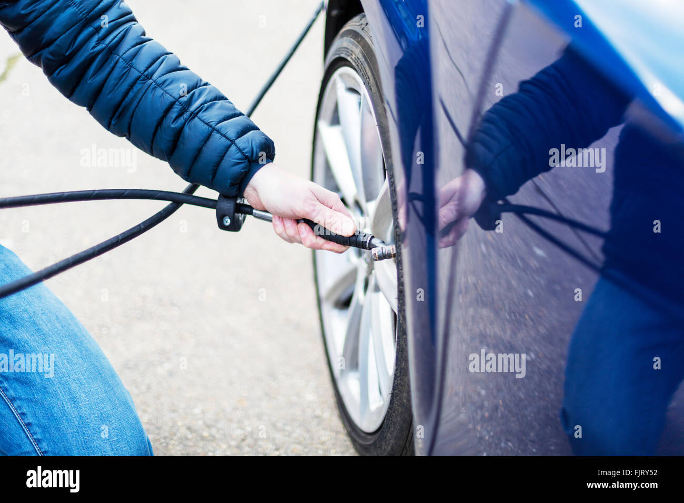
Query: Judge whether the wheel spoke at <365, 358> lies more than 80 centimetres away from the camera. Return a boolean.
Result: True
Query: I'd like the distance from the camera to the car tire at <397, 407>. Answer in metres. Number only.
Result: 1.220
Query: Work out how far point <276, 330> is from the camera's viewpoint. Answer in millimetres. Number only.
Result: 1766
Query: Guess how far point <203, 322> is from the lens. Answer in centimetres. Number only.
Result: 177.2
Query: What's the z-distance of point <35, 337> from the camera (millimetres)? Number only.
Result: 1227
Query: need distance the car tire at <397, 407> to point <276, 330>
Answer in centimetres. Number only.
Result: 58.4
